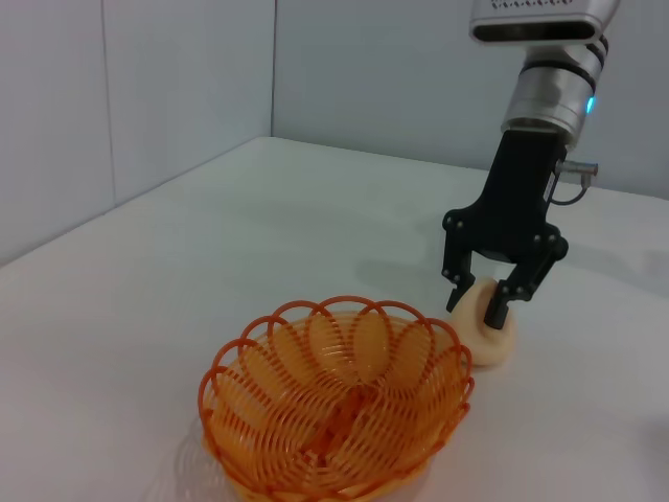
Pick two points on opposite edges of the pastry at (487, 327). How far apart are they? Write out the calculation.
Real size ≈ 5.8 cm
Opposite edges: (466, 293), (506, 358)
Size in the image = √((506 - 466)² + (358 - 293)²) = 76 px
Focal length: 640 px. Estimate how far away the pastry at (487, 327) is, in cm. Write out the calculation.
Depth = focal length · real size / size in the image = 640 · 5.8 / 76 = 48.8 cm
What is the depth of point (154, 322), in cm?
48.8
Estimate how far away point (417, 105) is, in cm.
93.2
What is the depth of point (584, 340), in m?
0.520
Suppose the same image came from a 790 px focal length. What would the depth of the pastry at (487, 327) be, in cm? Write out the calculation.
Depth = focal length · real size / size in the image = 790 · 5.8 / 76 = 60.3 cm
